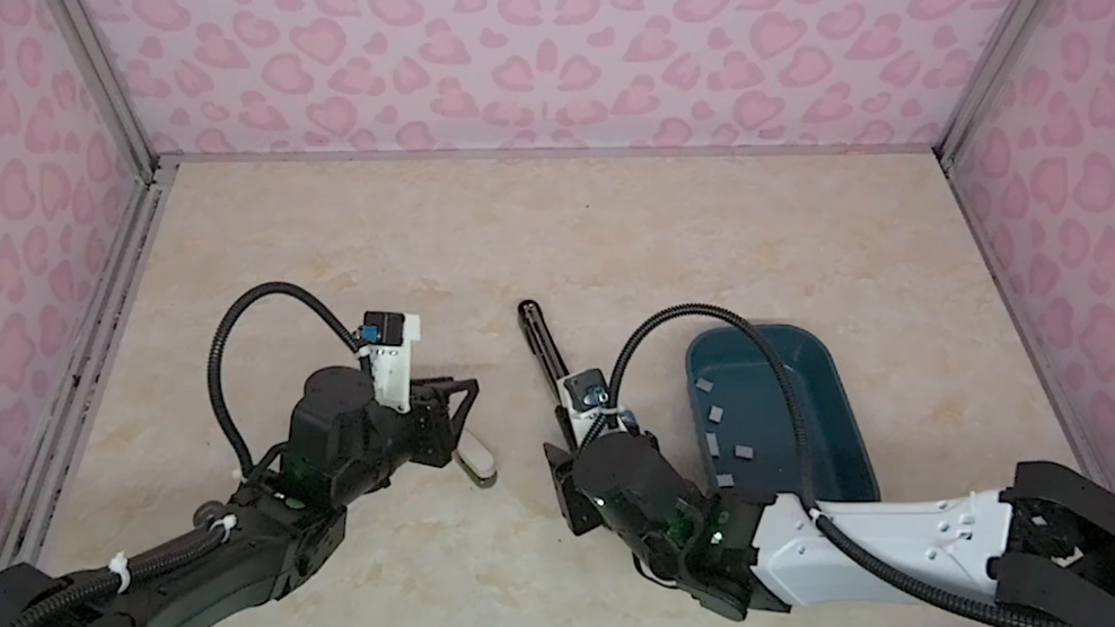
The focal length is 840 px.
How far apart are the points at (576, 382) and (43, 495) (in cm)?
63.8
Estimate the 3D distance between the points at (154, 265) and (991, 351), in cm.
106.7
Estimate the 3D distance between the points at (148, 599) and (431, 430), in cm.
30.5
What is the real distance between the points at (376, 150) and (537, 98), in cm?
25.7
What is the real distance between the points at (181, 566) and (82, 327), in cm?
67.9
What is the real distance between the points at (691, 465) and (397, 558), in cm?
33.2
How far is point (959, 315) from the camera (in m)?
1.06
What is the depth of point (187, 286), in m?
1.09
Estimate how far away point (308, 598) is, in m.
0.85
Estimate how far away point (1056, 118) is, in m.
1.05
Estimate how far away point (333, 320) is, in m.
0.75
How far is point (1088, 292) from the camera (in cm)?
99.9
